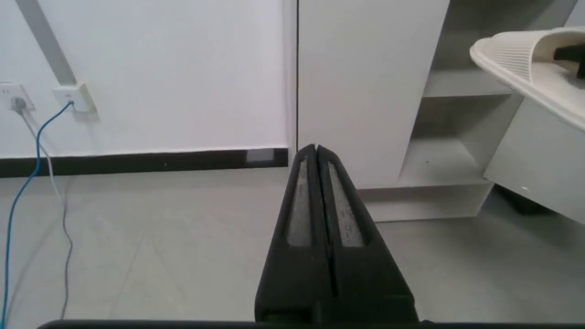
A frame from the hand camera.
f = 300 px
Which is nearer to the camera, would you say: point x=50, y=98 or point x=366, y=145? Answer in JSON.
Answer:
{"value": "point x=366, y=145"}
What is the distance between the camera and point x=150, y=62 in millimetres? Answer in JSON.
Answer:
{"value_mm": 671}
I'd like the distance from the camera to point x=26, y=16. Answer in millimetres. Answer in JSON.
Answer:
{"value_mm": 592}
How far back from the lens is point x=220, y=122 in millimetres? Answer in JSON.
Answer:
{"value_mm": 768}
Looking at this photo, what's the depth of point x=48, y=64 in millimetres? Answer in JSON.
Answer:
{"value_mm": 656}
